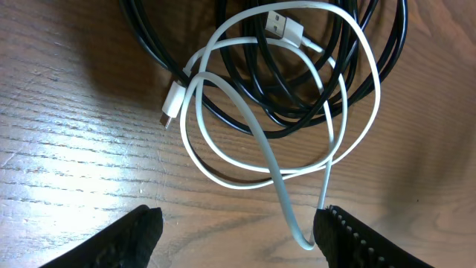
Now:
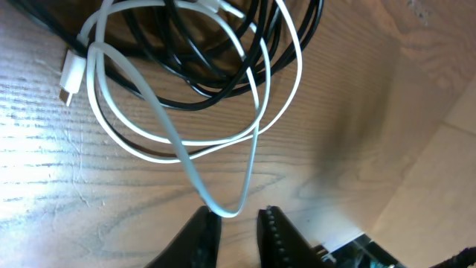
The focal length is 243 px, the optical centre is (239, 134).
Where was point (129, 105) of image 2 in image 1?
[211, 131]
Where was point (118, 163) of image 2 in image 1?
[194, 185]
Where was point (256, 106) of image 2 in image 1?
[331, 138]
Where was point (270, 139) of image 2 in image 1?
[337, 173]
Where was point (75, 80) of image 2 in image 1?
[175, 107]
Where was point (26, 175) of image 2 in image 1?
[122, 188]
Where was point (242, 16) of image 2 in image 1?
[321, 50]
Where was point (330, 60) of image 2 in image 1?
[405, 93]
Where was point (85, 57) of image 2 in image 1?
[186, 87]
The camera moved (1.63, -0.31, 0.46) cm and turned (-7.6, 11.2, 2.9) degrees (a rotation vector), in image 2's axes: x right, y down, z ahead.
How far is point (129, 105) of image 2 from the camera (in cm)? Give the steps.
In image 1: (211, 131)
Lens distortion: small
Without the rotation = (211, 131) rotated by (7.6, -11.2, -2.9) degrees = (160, 100)
Shift in x = 160 - 129 = 31 px
Pixels from centre = 160 - 239 = -79 px
Depth = (focal length × move right - pixels from centre × move ahead) / shift = (243 × 1.63 - (-79) × 0.46) / 31 = (396.09 - (-36.34)) / 31 = 432.43 / 31 = 13.9 cm
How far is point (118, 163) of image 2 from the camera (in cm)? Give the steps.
In image 1: (194, 185)
Lens distortion: small
Without the rotation = (194, 185) rotated by (7.6, -11.2, -2.9) degrees = (146, 157)
Shift in x = 146 - 118 = 28 px
Pixels from centre = 146 - 239 = -93 px
Depth = (focal length × move right - pixels from centre × move ahead) / shift = (243 × 1.63 - (-93) × 0.46) / 28 = (396.09 - (-42.78)) / 28 = 438.87 / 28 = 15.7 cm
